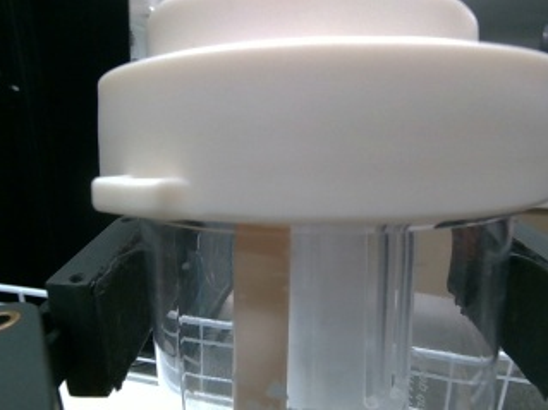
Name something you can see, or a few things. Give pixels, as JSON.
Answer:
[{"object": "white lid", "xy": [330, 127]}]

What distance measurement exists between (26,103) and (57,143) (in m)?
0.151

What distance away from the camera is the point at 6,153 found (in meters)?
1.175

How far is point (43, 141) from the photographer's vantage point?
3.896 ft

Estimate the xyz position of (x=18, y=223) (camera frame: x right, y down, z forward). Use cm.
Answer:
(-84.3, 6.2, 123.9)

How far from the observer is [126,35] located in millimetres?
1234

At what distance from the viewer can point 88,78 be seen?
48.21 inches

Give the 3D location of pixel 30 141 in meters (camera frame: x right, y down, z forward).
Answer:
(-0.743, -0.194, 1.145)

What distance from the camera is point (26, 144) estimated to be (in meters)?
1.151

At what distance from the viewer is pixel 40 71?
1.167 m

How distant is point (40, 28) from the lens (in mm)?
1156

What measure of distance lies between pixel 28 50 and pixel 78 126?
25.1 cm

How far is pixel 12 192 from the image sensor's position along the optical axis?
3.982 ft
